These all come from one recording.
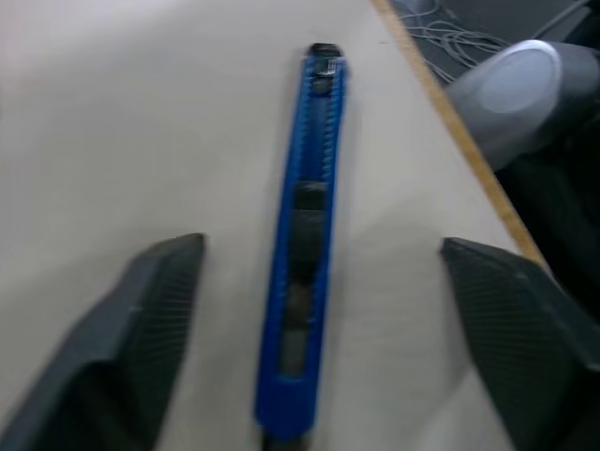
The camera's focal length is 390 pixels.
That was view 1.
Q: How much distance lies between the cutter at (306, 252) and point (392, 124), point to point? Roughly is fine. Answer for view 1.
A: 56 mm
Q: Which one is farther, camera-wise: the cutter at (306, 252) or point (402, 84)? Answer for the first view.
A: Point (402, 84)
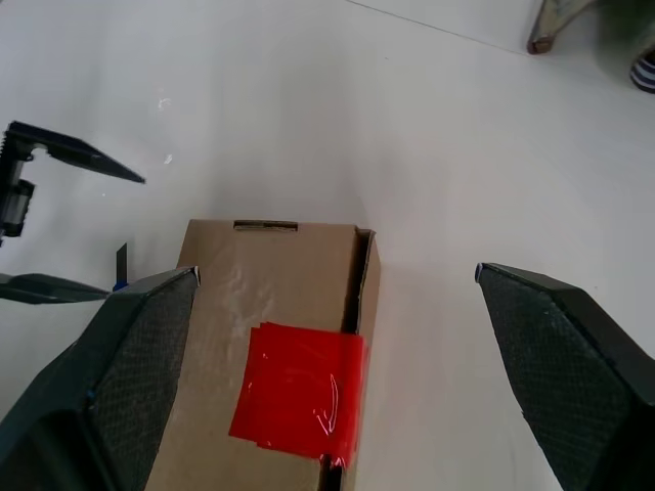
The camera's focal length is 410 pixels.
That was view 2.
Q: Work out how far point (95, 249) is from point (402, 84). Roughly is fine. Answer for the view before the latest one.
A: 109 mm
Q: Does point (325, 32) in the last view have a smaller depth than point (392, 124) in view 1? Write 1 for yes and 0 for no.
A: 0
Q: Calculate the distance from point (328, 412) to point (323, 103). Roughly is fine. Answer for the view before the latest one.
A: 83 mm
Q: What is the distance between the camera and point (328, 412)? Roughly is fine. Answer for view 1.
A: 85 mm
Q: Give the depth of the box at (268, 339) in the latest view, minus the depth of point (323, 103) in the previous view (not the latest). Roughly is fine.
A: 50 mm
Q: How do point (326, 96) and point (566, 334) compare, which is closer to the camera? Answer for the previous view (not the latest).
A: Point (566, 334)
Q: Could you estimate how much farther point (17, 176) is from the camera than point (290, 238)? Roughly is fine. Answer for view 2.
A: 28 mm
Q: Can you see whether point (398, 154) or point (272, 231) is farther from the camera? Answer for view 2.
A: Point (398, 154)
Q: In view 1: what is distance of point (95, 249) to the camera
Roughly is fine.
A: 97 mm
